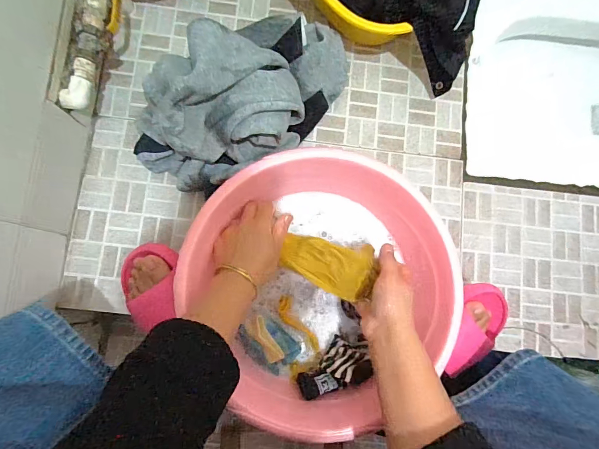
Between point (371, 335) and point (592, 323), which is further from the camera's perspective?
point (592, 323)

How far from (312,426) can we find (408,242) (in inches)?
10.46

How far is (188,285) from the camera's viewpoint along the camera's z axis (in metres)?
0.413

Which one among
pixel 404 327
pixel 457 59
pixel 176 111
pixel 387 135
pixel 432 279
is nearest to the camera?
pixel 404 327

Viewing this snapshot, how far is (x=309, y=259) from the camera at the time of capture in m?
0.471

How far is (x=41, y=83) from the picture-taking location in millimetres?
434

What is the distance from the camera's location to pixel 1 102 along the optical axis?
38.0 cm

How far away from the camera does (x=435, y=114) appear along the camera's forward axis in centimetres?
59.1

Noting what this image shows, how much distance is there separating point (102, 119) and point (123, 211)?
0.476ft

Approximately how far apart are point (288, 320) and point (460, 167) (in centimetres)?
37.1

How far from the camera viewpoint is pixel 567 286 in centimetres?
56.4

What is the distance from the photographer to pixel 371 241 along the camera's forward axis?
0.540m

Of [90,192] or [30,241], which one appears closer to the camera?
[30,241]

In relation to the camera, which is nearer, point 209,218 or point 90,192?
point 209,218

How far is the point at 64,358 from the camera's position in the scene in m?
0.348

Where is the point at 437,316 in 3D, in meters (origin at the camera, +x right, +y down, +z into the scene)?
(0.175, 0.117, 0.445)

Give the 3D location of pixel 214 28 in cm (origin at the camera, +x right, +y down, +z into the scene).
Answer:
(-9.5, -22.0, 40.7)

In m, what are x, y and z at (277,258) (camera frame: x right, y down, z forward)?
(-0.029, 0.045, 0.462)

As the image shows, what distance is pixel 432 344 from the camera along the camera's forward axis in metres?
0.432

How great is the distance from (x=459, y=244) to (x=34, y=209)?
605mm

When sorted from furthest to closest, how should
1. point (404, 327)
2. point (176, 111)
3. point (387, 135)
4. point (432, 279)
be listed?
point (387, 135) → point (432, 279) → point (176, 111) → point (404, 327)

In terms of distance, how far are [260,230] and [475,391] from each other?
1.067 feet

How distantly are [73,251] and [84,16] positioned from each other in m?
0.320
